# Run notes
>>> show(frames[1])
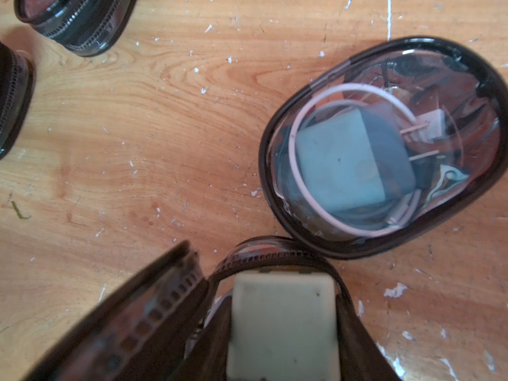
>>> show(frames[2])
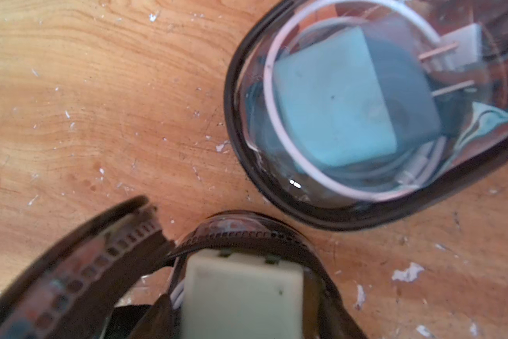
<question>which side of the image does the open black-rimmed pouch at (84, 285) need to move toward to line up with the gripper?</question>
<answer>Right</answer>
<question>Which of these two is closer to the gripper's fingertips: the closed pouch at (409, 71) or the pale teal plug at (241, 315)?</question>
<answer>The pale teal plug</answer>
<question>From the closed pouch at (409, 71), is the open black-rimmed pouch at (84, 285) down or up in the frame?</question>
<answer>Down</answer>
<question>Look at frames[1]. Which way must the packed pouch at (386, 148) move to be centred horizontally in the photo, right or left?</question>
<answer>Left</answer>
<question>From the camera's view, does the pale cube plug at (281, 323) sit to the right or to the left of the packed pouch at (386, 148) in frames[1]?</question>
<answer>Left</answer>
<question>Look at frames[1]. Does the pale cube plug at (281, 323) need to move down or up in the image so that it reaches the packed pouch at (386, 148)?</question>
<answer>Up</answer>
